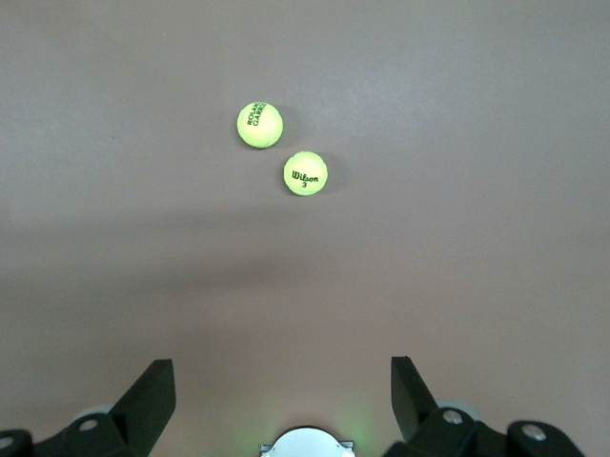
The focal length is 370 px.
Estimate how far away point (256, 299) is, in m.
0.66
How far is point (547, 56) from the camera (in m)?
0.57
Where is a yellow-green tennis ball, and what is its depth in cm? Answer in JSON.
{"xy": [259, 119], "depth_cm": 52.8}
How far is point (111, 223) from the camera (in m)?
0.63
